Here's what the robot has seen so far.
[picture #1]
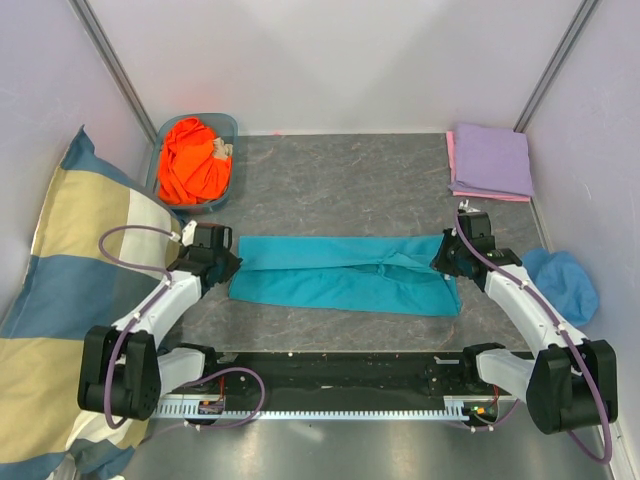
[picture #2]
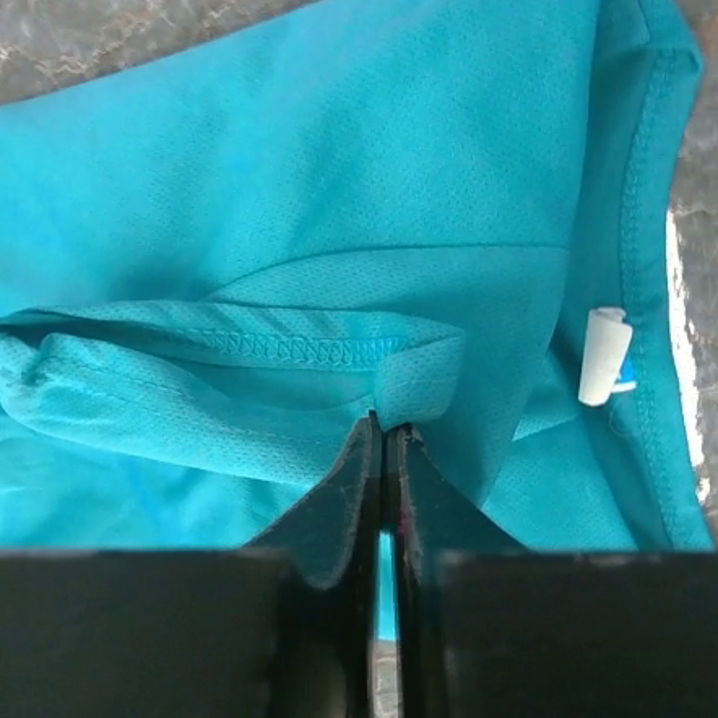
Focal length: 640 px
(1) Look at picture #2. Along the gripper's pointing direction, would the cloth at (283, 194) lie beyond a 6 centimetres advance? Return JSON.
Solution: {"result": true}
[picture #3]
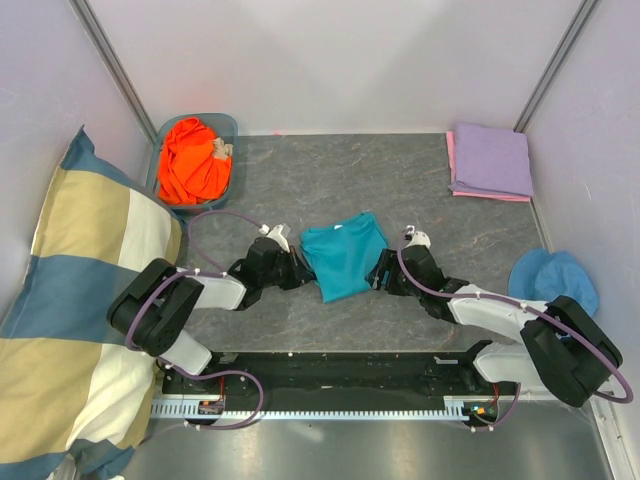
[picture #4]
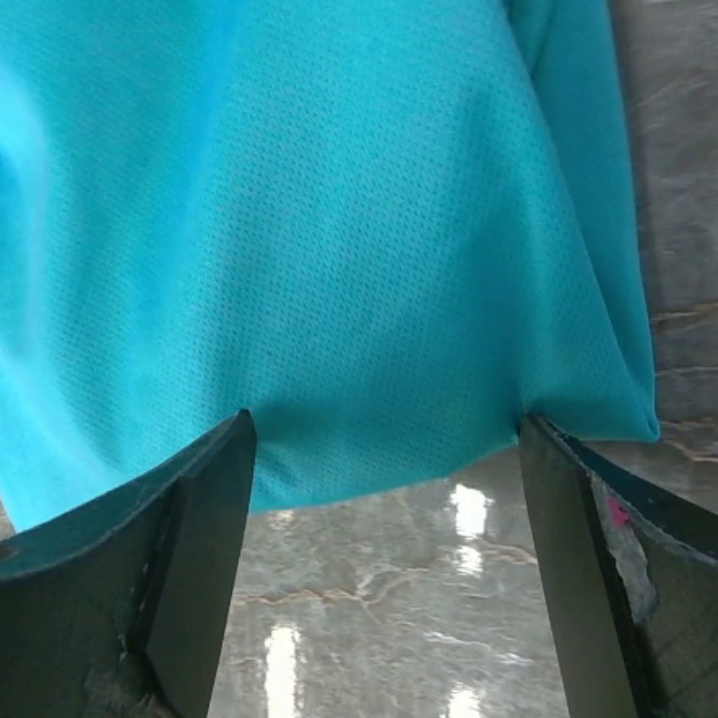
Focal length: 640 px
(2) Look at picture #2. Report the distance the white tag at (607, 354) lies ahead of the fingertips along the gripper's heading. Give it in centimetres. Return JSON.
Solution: {"result_cm": 3.8}
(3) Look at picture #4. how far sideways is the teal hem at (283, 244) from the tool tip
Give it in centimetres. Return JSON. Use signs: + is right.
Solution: {"right_cm": -2.3}
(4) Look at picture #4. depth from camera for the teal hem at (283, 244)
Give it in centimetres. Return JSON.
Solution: {"result_cm": 14.4}
